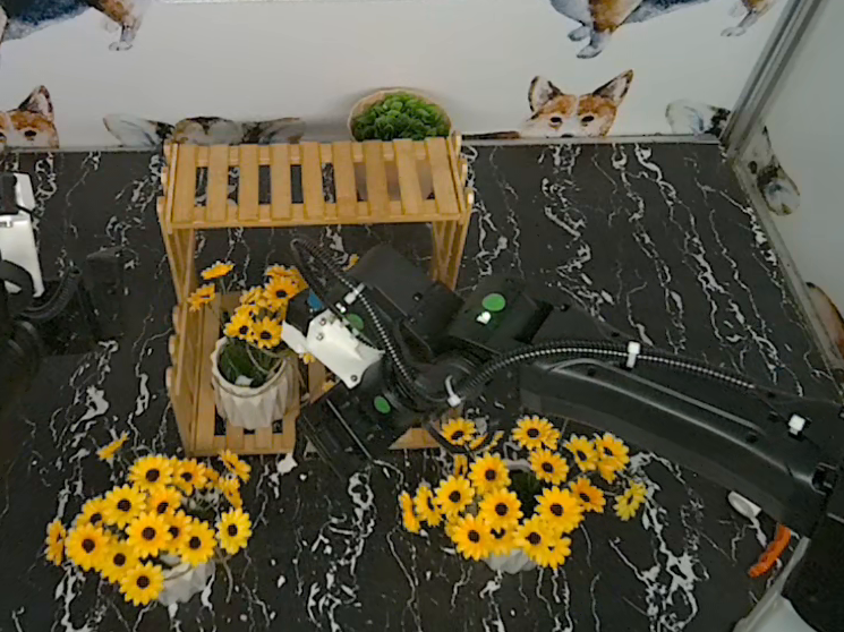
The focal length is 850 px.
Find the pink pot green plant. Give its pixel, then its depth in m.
(386, 113), 1.111 m
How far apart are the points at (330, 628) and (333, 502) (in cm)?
12.4
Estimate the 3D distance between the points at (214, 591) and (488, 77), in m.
0.764
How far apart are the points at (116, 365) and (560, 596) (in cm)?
54.9
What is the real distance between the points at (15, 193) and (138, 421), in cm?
43.9
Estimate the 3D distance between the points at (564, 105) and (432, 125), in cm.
25.4
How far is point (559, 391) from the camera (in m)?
0.532
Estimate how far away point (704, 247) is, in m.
1.127
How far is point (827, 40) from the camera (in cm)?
109.9
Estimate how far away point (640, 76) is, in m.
1.202
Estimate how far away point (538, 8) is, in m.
1.112
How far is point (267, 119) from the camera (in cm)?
124.7
